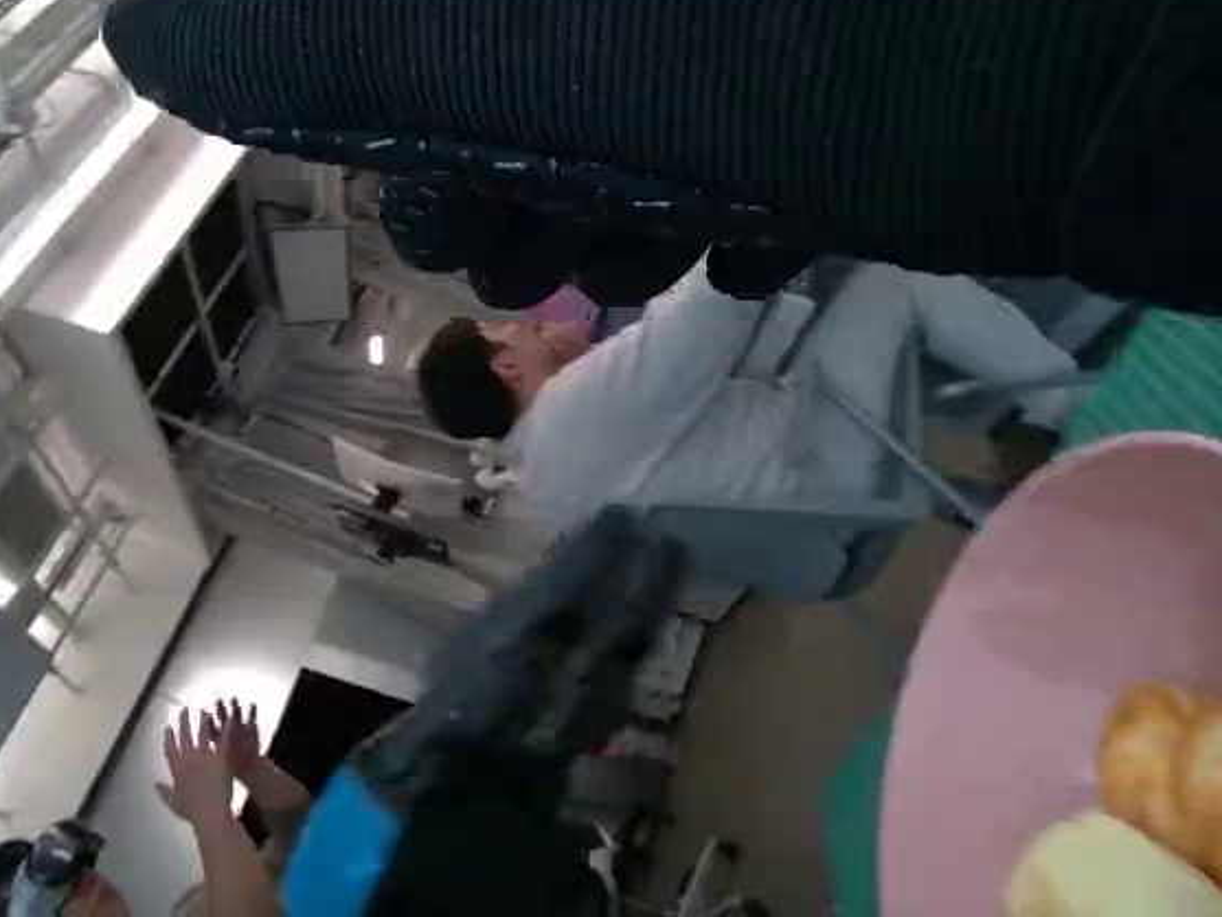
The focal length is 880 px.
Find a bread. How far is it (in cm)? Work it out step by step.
Position in the image: (1161, 742)
Edges: (1159, 685), (1159, 843)
Apparent size = 843 - 685 = 158 px
True size ≈ 4.5 cm
Depth = focal length * true size / apparent size = 880 * 4.5 / 158 = 25.1 cm
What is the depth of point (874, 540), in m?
1.392
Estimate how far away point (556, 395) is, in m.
1.440
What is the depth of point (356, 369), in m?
5.409
